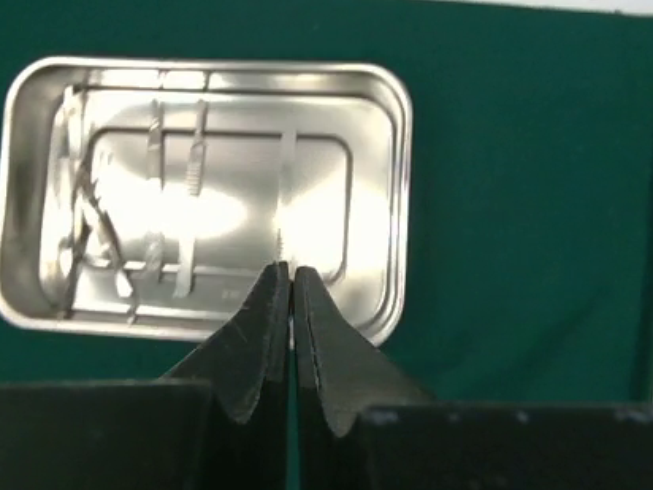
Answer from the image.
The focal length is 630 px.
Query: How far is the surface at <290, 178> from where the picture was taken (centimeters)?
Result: 39.1 cm
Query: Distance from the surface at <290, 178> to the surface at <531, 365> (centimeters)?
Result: 18.3 cm
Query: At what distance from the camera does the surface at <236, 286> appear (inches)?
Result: 15.4 in
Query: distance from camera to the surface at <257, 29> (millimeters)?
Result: 397 mm
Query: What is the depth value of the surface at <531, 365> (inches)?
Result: 14.8 in
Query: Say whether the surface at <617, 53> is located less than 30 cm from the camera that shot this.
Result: no
